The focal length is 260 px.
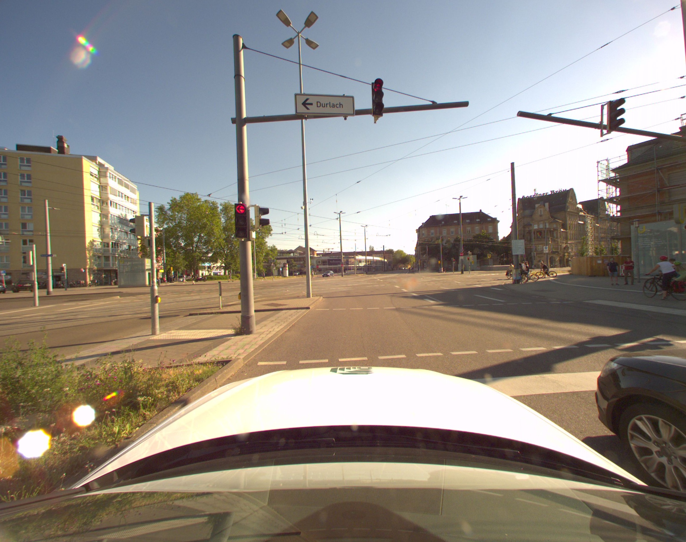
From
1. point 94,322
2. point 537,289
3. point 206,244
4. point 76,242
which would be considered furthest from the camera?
point 206,244

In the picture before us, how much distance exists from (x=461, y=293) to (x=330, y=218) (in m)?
10.5

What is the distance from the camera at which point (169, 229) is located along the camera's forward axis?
2450 inches

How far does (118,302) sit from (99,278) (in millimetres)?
46283

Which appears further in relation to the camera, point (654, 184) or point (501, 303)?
point (654, 184)

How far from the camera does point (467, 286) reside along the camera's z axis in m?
20.5

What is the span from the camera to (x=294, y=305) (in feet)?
35.0

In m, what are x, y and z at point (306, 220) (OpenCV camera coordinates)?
(-2.23, -2.61, 13.76)

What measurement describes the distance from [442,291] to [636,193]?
2439 cm

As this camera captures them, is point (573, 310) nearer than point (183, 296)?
Yes

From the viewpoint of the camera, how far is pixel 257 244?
223 ft

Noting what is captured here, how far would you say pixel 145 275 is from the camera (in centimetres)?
3825

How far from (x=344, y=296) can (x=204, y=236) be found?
51.8 metres

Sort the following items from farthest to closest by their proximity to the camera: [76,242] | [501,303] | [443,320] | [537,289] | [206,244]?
1. [206,244]
2. [76,242]
3. [537,289]
4. [501,303]
5. [443,320]

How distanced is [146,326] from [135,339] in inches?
80.6

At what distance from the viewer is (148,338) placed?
6.41 metres

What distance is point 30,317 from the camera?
36.0 feet

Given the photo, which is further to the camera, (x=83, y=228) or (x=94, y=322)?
(x=83, y=228)

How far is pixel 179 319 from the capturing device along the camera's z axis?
9.29m

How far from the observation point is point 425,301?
1256cm

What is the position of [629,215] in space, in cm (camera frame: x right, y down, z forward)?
(2791, -526, 2542)

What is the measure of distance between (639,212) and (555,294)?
2190 cm

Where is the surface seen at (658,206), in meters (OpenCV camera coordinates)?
(29.65, -5.97, 24.49)
